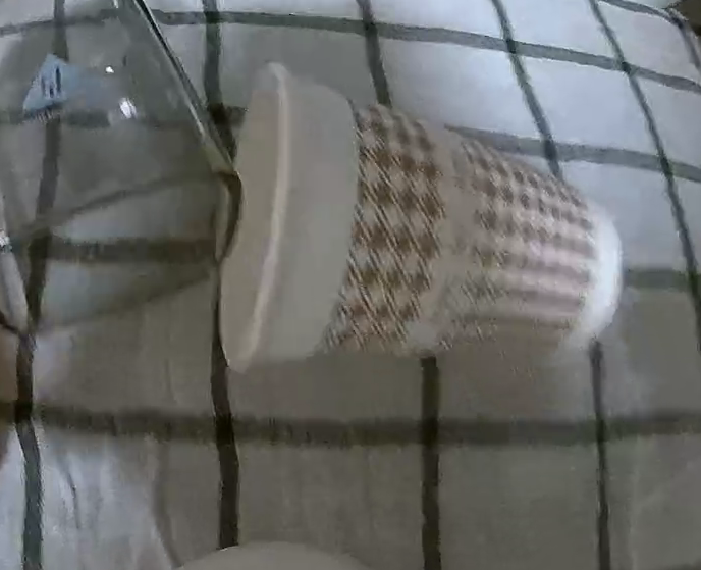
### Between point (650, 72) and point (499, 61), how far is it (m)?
approximately 0.087 m

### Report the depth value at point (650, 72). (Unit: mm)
approximately 268 mm

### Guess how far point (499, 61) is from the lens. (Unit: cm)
approximately 24.2 cm

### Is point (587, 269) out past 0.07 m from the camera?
yes

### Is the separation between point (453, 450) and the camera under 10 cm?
no

